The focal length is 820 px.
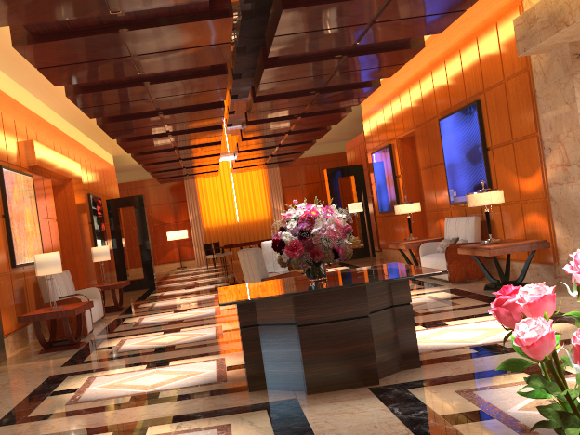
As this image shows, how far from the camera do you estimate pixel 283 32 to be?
9.01 meters

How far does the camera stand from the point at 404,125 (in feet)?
54.2

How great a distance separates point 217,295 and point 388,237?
5.12 m

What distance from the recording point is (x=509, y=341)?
273 inches

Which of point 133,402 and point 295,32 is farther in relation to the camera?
point 295,32

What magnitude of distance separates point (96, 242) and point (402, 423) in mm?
15692

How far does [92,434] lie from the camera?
542cm

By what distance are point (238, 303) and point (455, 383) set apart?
5.11 ft

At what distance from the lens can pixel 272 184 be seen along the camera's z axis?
33435 mm

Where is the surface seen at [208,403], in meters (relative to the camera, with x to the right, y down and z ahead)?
(-0.59, 1.36, 5.94)

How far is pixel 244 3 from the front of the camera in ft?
35.7

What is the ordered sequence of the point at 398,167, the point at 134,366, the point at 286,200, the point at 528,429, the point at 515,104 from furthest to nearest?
1. the point at 286,200
2. the point at 398,167
3. the point at 515,104
4. the point at 134,366
5. the point at 528,429

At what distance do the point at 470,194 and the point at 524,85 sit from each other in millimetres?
1471

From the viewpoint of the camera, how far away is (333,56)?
11.0 m

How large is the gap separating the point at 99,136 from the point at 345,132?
11274 millimetres

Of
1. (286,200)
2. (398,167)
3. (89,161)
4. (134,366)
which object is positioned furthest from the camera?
(286,200)

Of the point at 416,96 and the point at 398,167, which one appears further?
the point at 398,167

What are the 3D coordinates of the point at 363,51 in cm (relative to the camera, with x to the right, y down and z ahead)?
(97, -220, 1108)

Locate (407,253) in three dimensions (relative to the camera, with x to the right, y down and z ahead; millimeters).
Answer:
(2520, 775, 17980)

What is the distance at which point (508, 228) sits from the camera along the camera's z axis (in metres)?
11.6

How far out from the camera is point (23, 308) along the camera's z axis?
38.2 ft

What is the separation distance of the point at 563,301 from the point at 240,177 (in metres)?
25.2

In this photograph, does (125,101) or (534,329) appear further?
(125,101)
